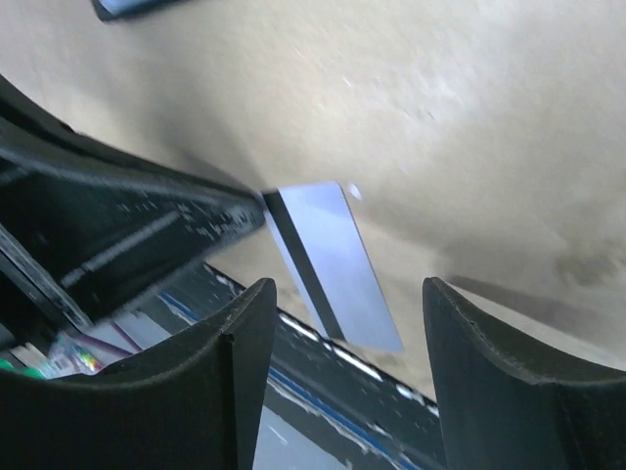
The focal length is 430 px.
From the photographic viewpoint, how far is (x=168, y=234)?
177 mm

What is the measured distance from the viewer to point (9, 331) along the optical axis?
149mm

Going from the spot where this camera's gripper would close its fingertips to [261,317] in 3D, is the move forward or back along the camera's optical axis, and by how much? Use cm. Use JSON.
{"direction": "back", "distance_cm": 2.6}

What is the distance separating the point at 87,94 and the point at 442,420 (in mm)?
256

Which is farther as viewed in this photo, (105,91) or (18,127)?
(105,91)

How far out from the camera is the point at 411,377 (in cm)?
19.4

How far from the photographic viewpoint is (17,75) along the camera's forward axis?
0.31 metres

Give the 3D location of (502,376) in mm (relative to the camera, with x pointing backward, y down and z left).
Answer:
(-67, 23, -31)

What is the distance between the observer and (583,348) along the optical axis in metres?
0.13

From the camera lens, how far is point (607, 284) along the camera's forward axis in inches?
4.41

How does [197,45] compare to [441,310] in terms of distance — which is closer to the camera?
[441,310]

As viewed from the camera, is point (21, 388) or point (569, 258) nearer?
point (21, 388)

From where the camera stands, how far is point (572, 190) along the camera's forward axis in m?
0.11

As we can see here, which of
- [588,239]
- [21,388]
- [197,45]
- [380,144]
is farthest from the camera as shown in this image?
[197,45]

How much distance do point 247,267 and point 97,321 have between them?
0.09m

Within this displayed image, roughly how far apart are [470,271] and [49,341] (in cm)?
15.2

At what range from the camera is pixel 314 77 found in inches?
5.66

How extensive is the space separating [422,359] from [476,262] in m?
0.06

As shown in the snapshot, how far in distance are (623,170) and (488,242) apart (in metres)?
0.04

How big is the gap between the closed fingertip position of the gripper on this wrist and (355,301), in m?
0.05

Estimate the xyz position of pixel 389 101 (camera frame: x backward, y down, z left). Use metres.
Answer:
(-0.129, -0.041, -0.024)

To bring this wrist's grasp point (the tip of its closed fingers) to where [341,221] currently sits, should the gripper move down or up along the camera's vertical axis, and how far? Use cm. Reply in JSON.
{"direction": "up", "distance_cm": 2.3}

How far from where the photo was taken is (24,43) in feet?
0.91

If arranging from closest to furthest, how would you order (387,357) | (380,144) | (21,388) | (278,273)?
(21,388)
(380,144)
(387,357)
(278,273)

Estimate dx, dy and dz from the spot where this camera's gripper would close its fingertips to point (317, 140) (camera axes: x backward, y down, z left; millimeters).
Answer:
(-9, -52, 11)

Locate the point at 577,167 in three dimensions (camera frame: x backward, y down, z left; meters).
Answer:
(-0.103, -0.017, -0.068)

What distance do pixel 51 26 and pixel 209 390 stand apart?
24.7cm
